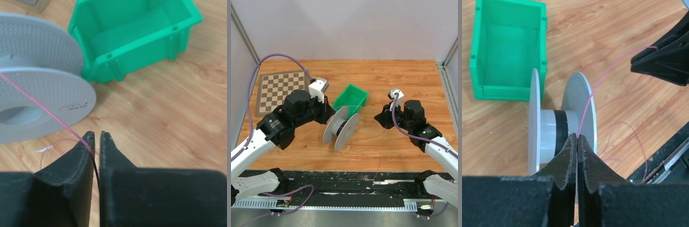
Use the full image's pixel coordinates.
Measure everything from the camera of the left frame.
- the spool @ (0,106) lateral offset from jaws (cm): 10.4 left
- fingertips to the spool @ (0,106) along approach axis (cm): 5.9
